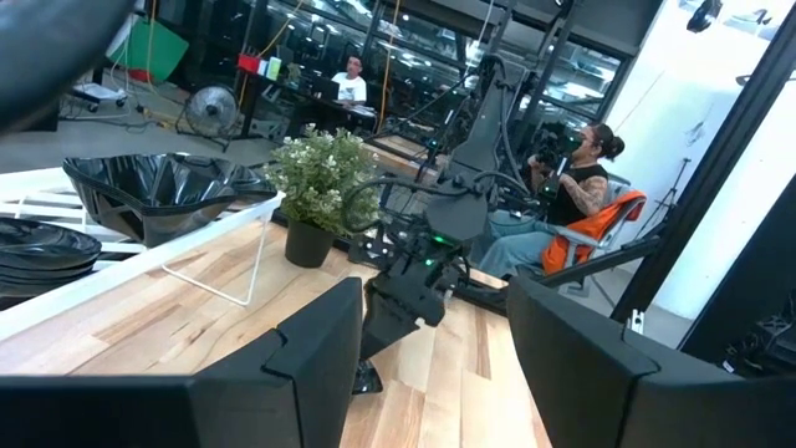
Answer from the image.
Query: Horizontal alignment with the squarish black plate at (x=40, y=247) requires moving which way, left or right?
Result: left
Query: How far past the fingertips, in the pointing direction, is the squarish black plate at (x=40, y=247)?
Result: about 0.101 metres
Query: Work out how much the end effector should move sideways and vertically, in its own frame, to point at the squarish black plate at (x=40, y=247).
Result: 0.204 metres left and 0.028 metres down
